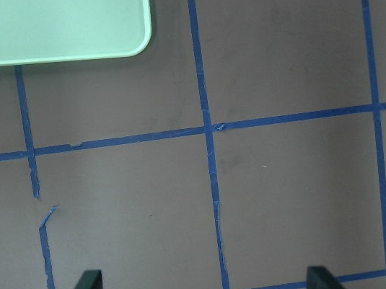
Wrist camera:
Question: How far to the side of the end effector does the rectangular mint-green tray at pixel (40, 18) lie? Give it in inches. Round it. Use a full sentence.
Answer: The lateral offset of the rectangular mint-green tray at pixel (40, 18) from the gripper fingertips is 8 in to the left.

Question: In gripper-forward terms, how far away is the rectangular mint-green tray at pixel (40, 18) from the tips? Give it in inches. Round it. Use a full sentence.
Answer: In the gripper's forward direction, the gap from the tips to the rectangular mint-green tray at pixel (40, 18) measures 12 in.

